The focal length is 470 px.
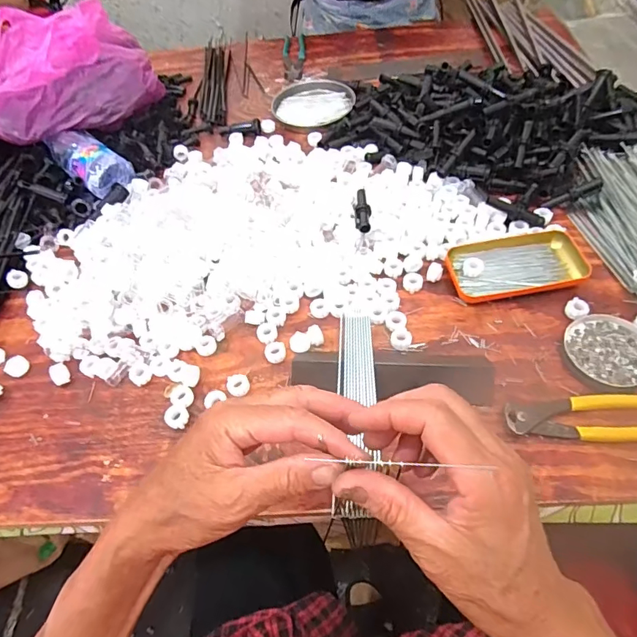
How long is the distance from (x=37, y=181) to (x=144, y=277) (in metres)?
0.290

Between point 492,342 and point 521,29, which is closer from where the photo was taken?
point 492,342

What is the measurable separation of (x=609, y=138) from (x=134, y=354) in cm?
65.1

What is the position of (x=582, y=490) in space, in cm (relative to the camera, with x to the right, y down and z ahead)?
(22.5, 14.7, 39.9)

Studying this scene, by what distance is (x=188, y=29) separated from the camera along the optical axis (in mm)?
1637

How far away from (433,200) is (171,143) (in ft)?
1.356

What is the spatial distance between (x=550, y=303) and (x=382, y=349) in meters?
0.192

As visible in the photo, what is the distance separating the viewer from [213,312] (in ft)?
1.721

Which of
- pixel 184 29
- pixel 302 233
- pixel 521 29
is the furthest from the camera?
pixel 184 29

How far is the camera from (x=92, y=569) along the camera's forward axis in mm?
257

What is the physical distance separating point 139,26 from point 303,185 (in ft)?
4.769

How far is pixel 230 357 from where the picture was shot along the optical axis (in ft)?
1.664

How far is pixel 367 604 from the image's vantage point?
98.3cm

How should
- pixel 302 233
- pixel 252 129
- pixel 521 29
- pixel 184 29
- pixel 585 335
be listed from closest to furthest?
pixel 585 335, pixel 302 233, pixel 252 129, pixel 521 29, pixel 184 29

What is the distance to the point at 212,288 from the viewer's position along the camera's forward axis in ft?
1.755

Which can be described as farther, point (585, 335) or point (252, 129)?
point (252, 129)

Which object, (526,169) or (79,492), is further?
(526,169)

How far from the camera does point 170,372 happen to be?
0.495 metres

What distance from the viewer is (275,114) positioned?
0.762m

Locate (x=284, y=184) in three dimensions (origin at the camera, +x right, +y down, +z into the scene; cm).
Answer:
(-4.7, -18.5, 64.7)

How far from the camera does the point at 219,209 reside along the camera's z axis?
59.7cm

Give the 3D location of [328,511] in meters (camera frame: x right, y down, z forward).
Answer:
(0.009, 0.167, 0.407)

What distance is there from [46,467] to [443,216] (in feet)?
1.697
